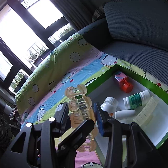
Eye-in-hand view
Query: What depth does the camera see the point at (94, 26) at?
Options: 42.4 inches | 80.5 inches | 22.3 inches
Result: 22.3 inches
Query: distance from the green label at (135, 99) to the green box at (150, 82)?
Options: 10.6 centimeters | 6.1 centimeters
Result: 6.1 centimeters
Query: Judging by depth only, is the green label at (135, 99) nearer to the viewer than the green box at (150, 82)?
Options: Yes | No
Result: No
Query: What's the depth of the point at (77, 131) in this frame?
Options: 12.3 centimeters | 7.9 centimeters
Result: 7.9 centimeters
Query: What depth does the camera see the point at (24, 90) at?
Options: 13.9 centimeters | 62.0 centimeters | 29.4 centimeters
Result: 62.0 centimeters
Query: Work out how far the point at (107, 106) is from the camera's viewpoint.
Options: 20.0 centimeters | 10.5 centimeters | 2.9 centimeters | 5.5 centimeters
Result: 20.0 centimeters
